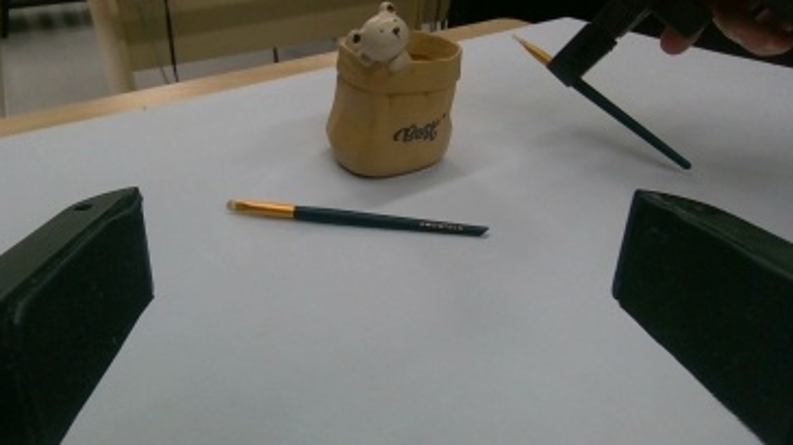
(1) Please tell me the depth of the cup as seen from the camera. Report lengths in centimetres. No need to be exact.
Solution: 28 cm
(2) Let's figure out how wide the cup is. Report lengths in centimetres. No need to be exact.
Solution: 7 cm
